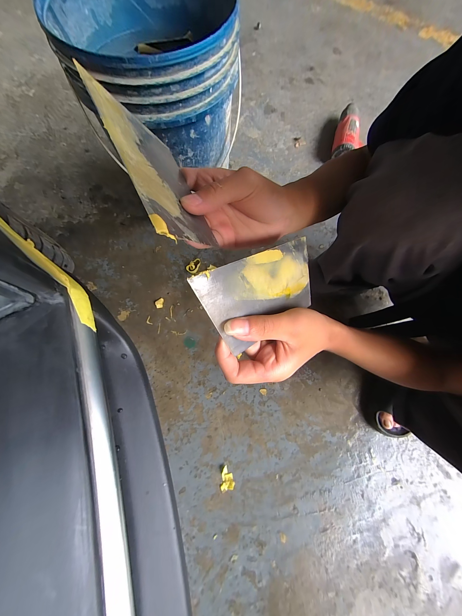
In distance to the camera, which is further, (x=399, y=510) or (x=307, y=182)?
(x=399, y=510)

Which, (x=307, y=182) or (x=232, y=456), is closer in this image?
(x=307, y=182)

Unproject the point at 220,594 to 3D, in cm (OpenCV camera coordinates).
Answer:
(-2.4, 63.0, 45.0)

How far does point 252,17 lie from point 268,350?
5.163 ft

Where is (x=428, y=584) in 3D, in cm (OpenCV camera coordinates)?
(44.9, 62.8, 46.4)

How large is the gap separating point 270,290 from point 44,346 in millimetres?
161

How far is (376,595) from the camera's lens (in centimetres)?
46.1

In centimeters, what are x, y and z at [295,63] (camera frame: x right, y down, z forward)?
(27.6, -104.5, 87.4)

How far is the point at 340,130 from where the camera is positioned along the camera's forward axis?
2.233 feet

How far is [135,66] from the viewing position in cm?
29.3

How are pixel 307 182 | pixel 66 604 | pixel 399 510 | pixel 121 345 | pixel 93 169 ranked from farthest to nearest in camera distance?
pixel 93 169 > pixel 399 510 > pixel 307 182 > pixel 121 345 > pixel 66 604

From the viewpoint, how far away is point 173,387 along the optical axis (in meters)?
0.523

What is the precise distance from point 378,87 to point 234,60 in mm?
887

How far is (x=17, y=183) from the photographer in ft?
2.192

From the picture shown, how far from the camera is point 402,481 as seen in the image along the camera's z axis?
500mm

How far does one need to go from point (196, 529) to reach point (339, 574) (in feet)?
1.129

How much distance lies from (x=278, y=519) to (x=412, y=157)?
0.693 m

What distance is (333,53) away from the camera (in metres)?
0.887

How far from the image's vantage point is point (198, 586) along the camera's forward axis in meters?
0.445

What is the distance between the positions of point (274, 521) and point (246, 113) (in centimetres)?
129.0

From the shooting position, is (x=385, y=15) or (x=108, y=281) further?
(x=385, y=15)

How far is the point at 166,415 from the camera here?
50.9cm

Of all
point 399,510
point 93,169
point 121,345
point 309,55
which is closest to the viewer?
point 121,345
